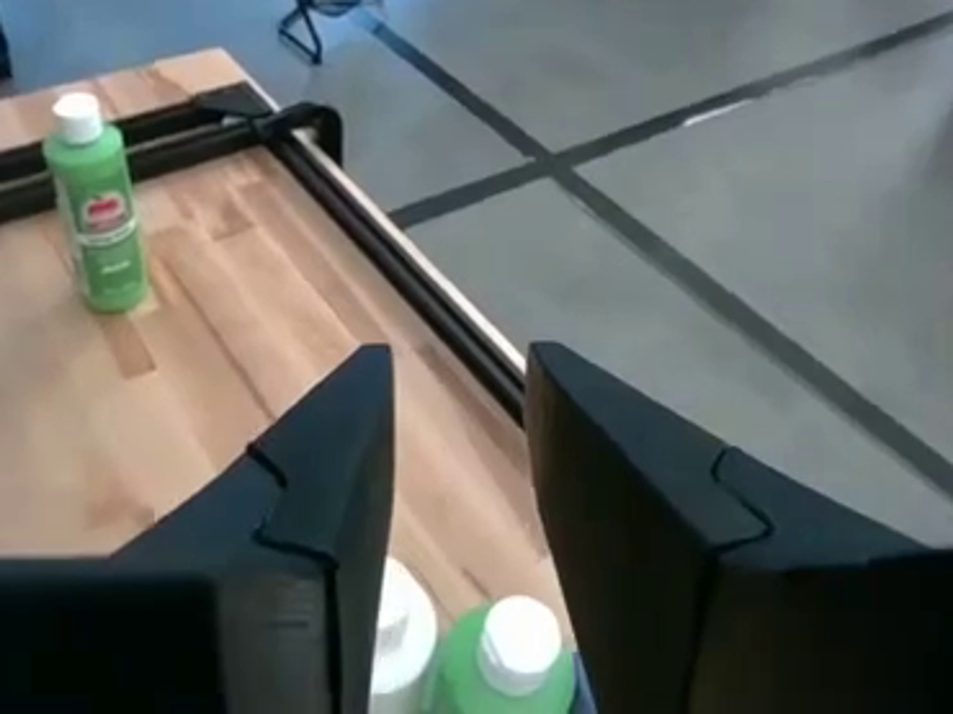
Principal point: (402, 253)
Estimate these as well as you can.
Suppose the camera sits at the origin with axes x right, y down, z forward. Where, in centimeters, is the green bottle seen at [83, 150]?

(-20.0, -6.2, 53.1)

